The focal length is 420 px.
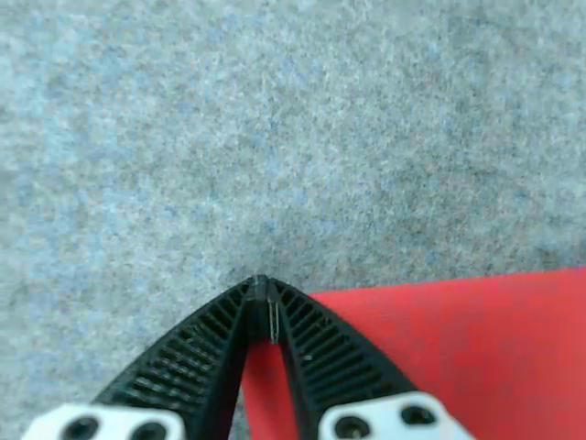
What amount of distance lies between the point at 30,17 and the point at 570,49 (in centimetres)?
16.4

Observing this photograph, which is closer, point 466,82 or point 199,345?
point 199,345

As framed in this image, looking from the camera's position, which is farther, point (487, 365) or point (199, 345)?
point (487, 365)

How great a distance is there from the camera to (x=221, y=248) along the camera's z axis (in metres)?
0.12

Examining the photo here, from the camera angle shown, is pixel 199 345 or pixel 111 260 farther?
pixel 111 260

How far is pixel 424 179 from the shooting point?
0.13 m

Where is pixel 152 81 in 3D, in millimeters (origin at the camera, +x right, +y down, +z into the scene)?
(-38, -39, 120)

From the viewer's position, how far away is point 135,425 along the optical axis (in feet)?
0.23

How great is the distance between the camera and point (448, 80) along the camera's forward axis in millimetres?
129

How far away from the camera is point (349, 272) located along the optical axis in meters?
0.13

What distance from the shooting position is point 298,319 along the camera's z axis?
106mm

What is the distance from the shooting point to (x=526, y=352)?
0.412ft

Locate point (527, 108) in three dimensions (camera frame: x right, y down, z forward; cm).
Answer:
(7.7, -3.4, 13.2)

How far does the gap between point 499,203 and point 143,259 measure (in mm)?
110

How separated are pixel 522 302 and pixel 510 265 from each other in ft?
0.04

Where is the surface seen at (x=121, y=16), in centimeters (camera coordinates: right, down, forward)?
(-4.6, -5.6, 11.9)

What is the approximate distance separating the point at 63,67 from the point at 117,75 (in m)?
0.01

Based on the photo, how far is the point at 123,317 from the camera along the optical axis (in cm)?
12.0

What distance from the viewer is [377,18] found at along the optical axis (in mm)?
127

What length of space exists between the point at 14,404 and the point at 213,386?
0.07 m
